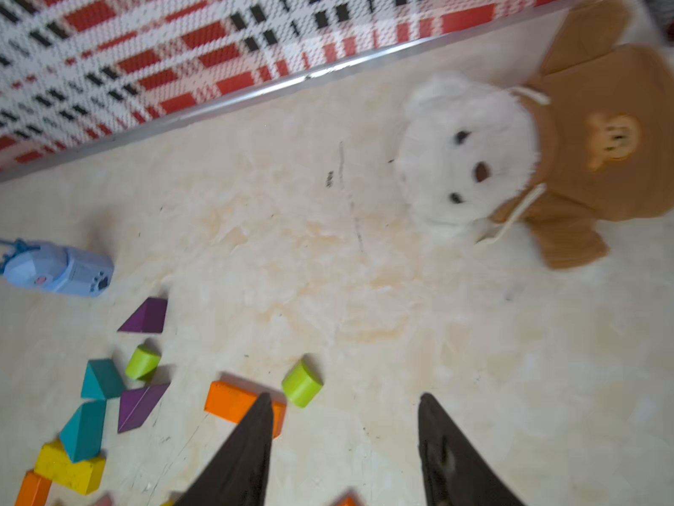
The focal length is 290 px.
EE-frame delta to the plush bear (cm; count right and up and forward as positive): (+17.8, +5.6, +16.7)
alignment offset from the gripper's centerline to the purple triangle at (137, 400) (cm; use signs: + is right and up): (-23.0, -19.8)
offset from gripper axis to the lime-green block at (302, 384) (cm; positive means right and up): (-3.8, -15.2)
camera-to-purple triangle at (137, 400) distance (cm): 32.4
